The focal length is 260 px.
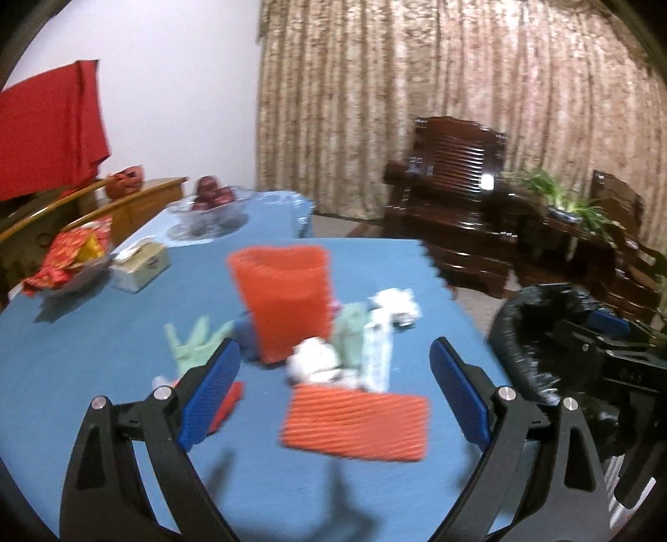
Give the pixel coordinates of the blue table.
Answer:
(103, 333)

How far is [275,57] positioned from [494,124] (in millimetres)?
2130

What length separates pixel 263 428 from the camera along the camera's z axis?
0.214 metres

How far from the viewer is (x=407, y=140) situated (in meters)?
1.823

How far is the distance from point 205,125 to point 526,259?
260.5cm

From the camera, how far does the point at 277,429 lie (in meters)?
0.215

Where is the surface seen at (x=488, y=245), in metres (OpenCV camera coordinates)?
(0.820, -0.151, 1.200)

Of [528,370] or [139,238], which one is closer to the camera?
[528,370]

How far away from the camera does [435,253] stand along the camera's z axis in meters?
1.335

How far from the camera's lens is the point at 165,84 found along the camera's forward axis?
1.122 metres

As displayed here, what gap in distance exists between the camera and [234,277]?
24.4cm

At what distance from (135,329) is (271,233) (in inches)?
16.69

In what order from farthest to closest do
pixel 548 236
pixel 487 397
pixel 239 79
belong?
pixel 239 79
pixel 548 236
pixel 487 397

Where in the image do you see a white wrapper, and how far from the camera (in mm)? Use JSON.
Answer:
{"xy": [377, 354], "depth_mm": 287}

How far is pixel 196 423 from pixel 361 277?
0.418 m

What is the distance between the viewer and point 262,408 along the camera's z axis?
0.236m

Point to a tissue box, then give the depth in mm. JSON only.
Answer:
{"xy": [139, 267], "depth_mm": 390}

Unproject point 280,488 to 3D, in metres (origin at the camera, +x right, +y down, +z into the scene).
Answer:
(-0.048, 0.186, 0.161)

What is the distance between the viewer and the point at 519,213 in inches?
41.79

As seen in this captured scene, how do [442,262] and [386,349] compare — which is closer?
[386,349]
